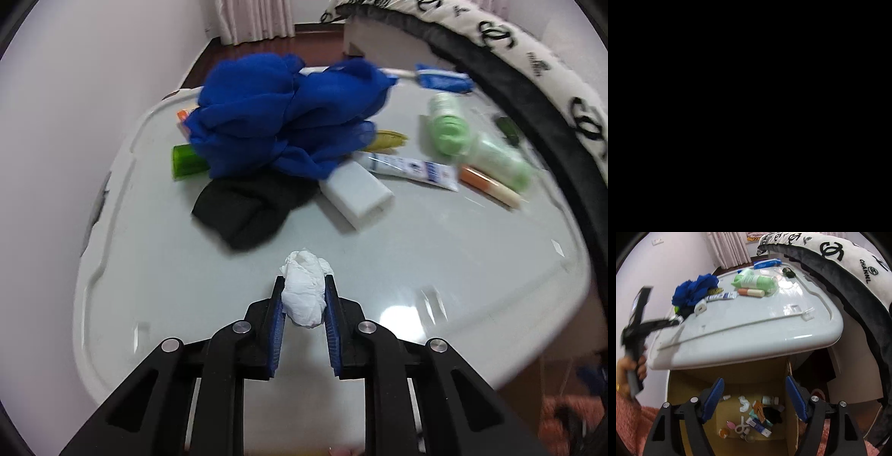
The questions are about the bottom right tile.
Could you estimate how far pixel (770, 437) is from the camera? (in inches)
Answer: 14.1
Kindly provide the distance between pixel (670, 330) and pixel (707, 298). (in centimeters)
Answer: 18.4
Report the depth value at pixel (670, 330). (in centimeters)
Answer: 29.5
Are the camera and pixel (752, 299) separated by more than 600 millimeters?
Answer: no
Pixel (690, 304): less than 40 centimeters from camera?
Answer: yes
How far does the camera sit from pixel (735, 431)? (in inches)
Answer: 15.7
